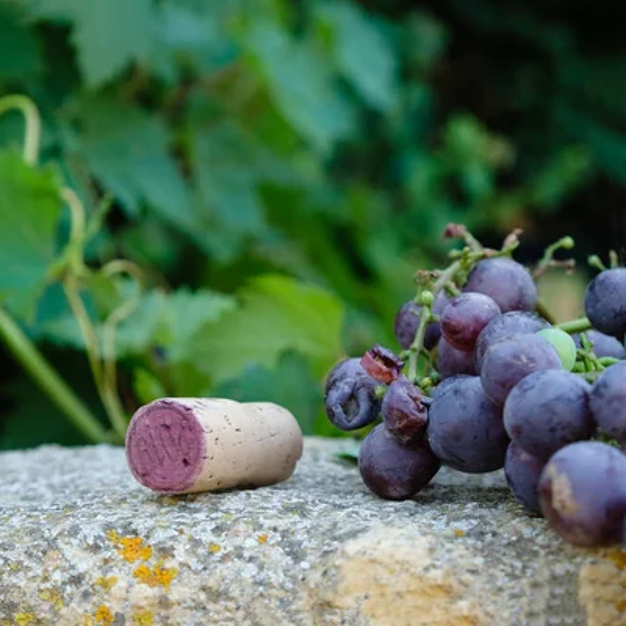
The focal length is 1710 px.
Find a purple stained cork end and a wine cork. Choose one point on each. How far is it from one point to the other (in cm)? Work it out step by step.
Purple stained cork end: at (165, 446), depth ≈ 42.5 cm
Wine cork: at (212, 445), depth ≈ 42.4 cm
Difference in the image plane ≈ 1.2 cm
Depth difference = 42.5 − 42.4 = 0.1 cm
Distance = √(difference in the image plane² + depth difference²) = √(1.2² + 0.1²) = 1.2 cm
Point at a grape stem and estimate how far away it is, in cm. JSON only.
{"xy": [428, 312], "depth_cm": 42.3}
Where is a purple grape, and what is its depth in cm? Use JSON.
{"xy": [467, 426], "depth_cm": 40.0}
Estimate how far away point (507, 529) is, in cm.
39.2
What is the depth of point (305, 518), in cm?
40.9
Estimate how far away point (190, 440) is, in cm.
42.3
